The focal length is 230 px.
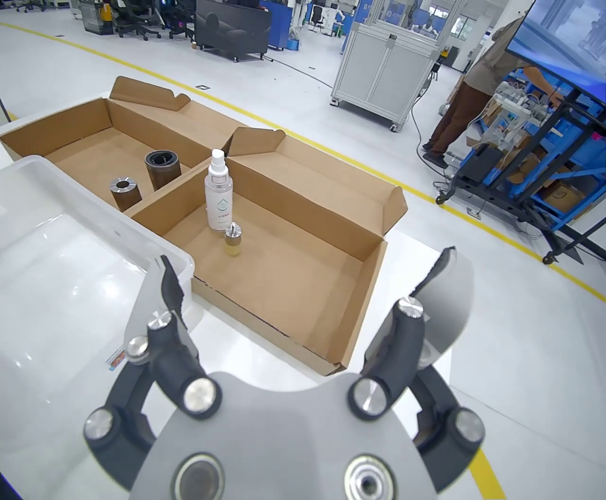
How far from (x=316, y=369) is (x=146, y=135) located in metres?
0.55

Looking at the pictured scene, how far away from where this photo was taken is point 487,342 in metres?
1.00

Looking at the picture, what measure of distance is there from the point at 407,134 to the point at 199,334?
2.94m

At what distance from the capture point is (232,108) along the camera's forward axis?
2.09 meters

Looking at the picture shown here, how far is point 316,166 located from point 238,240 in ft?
1.06

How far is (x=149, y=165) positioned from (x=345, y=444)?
428 mm

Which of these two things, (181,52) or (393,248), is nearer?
(393,248)

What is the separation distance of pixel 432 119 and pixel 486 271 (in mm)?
2549

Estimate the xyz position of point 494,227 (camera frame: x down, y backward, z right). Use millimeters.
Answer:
(-64, -1632, 1501)

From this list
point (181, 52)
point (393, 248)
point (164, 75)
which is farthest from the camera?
point (181, 52)

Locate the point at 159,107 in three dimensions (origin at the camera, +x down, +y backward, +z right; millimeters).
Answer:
(-342, -584, -363)

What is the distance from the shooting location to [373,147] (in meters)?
2.13

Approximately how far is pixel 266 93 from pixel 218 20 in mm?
1429

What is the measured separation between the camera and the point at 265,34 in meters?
3.20

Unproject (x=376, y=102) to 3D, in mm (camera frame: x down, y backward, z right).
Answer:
(-1415, -2339, 840)

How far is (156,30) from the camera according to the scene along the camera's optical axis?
334.3 centimetres

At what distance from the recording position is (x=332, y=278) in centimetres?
37.6

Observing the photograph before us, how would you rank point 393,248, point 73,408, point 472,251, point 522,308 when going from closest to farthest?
point 73,408
point 393,248
point 522,308
point 472,251

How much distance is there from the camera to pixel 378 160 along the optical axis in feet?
6.47

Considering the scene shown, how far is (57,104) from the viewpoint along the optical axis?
1.57m

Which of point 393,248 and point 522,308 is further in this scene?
point 522,308

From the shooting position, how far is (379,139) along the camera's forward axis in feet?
7.42
